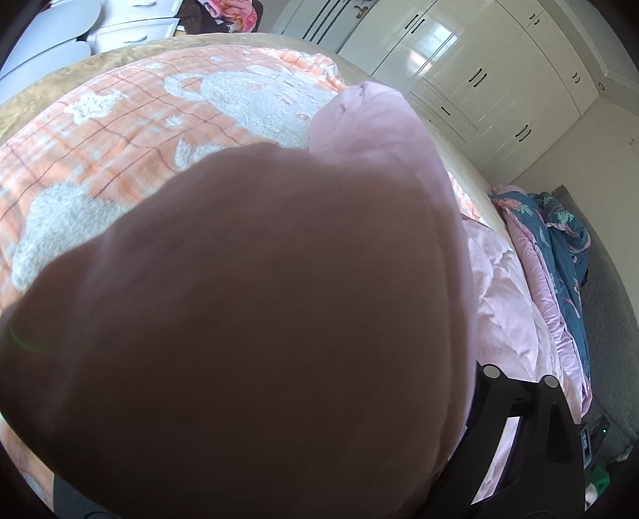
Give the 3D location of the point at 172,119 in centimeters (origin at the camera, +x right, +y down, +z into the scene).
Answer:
(-14.4, -13.2, 18.4)

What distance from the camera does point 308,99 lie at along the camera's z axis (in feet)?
1.23

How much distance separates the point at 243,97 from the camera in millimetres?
270

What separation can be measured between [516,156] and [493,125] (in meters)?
0.47

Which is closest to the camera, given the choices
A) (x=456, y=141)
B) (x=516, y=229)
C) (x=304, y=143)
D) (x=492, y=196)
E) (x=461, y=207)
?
(x=304, y=143)

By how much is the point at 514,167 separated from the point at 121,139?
3.23 metres

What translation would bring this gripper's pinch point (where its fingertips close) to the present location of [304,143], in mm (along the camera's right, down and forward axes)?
(-18, -173, 155)

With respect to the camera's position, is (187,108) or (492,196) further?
(492,196)

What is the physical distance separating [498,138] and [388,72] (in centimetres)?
137.4

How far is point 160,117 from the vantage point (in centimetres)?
17.6

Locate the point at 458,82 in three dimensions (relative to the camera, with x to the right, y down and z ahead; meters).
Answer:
(1.372, -1.700, 1.688)

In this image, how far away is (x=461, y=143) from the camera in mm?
2133

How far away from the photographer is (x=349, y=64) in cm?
108.3

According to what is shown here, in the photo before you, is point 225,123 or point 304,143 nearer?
point 225,123

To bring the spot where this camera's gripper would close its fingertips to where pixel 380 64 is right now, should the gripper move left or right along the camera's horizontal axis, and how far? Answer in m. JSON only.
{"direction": "right", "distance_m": 0.595}

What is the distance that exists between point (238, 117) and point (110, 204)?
0.18 meters

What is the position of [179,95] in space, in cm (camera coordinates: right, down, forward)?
(-16.3, -18.6, 20.8)

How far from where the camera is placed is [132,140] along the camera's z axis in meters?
0.15

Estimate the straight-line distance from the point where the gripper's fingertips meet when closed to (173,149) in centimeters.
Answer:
17.7

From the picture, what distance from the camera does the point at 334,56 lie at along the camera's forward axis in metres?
1.00

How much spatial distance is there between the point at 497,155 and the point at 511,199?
163.6 cm

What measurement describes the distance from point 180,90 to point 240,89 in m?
0.09

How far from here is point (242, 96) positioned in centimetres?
27.0

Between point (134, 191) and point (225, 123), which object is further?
point (225, 123)

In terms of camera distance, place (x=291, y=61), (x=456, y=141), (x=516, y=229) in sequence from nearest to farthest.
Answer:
(x=291, y=61), (x=516, y=229), (x=456, y=141)

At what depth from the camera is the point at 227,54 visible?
0.33 metres
